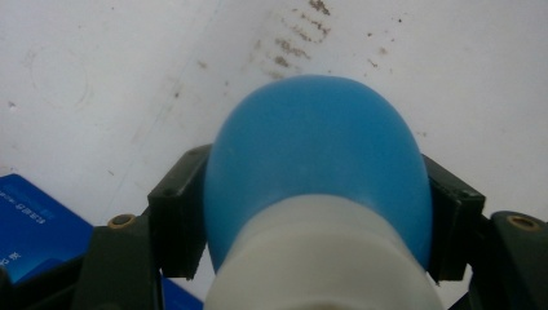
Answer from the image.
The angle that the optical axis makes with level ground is 75 degrees.
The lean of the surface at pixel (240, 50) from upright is 90 degrees.
